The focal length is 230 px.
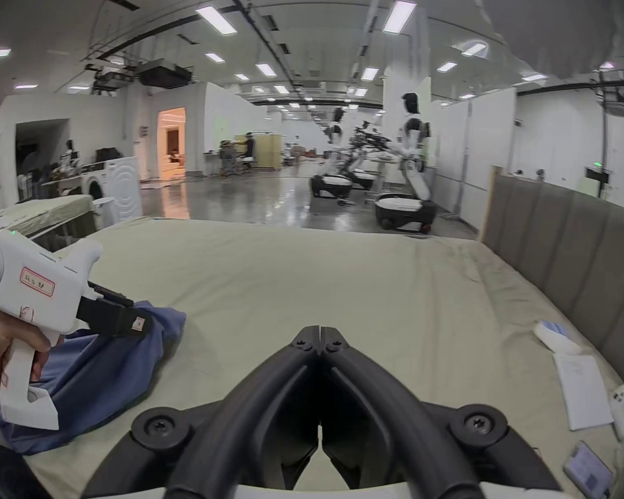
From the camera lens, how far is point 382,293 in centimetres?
58.8

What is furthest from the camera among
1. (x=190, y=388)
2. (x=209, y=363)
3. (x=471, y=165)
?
(x=471, y=165)

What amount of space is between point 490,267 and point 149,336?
3.305 feet

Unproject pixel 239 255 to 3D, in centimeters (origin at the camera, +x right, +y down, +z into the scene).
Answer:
(-24.7, 2.1, 77.1)

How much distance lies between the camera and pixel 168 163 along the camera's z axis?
6.720m

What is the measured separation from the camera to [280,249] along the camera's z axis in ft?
2.720

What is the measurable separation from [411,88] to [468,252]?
19.215 ft

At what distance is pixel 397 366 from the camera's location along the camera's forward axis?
14.47 inches

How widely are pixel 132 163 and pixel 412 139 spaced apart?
3299 mm

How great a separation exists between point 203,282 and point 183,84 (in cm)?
810.3

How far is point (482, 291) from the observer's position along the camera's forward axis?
565mm

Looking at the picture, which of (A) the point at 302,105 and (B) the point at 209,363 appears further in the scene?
(A) the point at 302,105

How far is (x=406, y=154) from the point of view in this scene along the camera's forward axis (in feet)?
6.891

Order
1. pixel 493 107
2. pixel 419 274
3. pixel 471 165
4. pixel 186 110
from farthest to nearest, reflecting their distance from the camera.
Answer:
1. pixel 186 110
2. pixel 471 165
3. pixel 493 107
4. pixel 419 274

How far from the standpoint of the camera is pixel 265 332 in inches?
17.57

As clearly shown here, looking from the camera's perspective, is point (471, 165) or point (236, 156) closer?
point (471, 165)

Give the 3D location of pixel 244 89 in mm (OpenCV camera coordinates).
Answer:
(-2538, -5796, 6948)

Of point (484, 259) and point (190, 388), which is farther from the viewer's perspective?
point (484, 259)

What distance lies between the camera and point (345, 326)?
0.473 metres

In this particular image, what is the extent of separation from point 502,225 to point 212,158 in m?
7.589

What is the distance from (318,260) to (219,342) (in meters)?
0.434

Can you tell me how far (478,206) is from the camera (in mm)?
2421

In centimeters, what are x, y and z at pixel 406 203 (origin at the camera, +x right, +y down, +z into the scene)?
(102.4, -48.6, 235.1)
